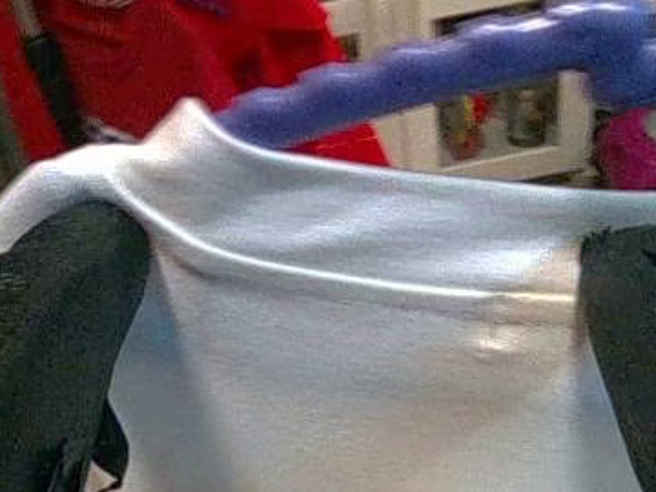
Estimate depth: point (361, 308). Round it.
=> about 11 centimetres
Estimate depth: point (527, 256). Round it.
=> about 11 centimetres
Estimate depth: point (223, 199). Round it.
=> about 10 centimetres
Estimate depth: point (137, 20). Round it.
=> about 52 centimetres
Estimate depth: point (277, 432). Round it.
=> about 12 centimetres
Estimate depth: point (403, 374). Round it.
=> about 12 centimetres
